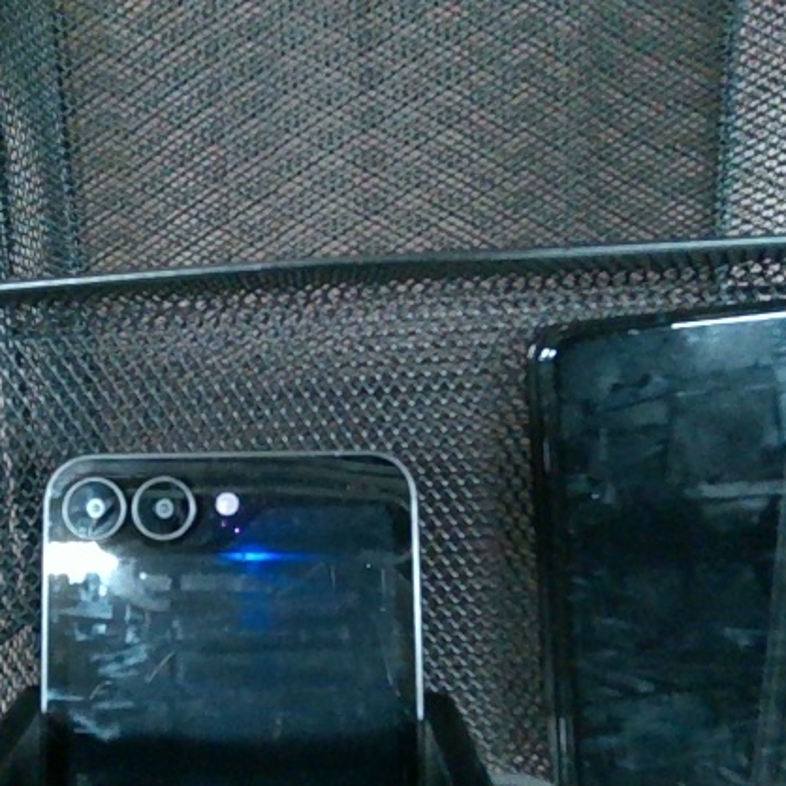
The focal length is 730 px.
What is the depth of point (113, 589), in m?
0.130
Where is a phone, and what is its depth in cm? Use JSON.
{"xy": [232, 606], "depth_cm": 13.1}
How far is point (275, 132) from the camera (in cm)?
26.0
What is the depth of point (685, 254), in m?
0.118
